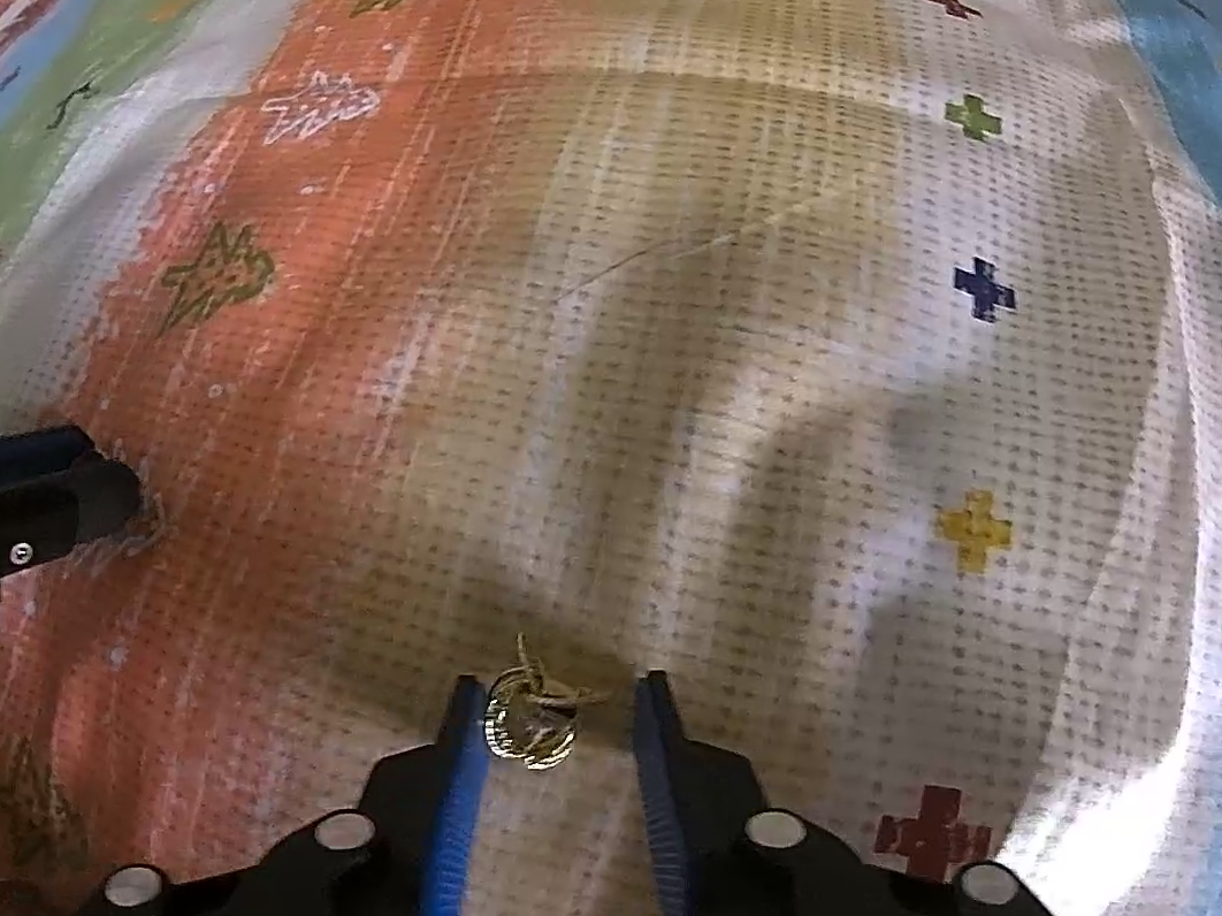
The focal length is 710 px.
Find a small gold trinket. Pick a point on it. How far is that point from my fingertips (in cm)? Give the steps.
Where the fingertips would meet: at (577, 727), depth ≈ 12.9 cm
Small gold trinket: at (532, 715), depth ≈ 12.3 cm
Forward = object depth - fingertip depth = 12.3 - 12.9 = -0.6 cm
Right of the fingertips ≈ -0.8 cm
Down from the fingertips ≈ -0.4 cm
Distance = √(forward² + right² + down²) = √((-0.6)² + (-0.8)² + (-0.4)²) = 1.1 cm
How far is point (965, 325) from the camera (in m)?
0.13
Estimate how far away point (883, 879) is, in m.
0.07
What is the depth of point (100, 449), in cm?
15.4
